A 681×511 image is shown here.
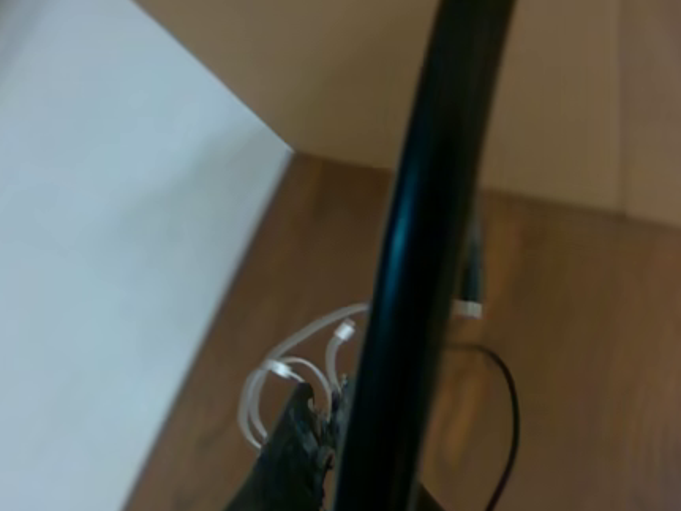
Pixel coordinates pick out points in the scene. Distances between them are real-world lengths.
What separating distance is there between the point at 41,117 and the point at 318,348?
1.195 feet

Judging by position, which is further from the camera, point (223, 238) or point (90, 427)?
point (223, 238)

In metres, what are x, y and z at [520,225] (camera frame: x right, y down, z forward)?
(0.186, -0.031, 0.540)

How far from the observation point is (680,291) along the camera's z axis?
0.46 m

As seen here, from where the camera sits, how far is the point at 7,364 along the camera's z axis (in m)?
0.47

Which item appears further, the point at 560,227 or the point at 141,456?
the point at 141,456

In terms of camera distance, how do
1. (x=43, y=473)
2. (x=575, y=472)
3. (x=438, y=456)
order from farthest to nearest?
(x=43, y=473)
(x=438, y=456)
(x=575, y=472)

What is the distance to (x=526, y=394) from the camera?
0.48 metres

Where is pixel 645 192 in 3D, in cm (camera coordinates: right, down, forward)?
(26.6, -5.5, 45.6)

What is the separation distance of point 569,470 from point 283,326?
33.2cm

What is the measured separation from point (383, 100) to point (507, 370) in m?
0.28

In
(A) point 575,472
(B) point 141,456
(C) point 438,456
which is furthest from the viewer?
(B) point 141,456

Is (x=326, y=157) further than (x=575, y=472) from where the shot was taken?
Yes

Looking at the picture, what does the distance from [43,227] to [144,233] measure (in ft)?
0.36

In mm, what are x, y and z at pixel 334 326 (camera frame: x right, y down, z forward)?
(-8, 81, 591)

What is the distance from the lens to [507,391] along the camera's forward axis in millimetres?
487

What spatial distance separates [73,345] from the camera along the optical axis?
52.2 cm

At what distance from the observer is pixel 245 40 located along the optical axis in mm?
478

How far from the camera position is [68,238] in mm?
488

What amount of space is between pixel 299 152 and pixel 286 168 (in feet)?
0.09

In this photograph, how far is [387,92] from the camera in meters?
0.47

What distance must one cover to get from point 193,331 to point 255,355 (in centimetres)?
9.4

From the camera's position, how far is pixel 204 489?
0.59 meters
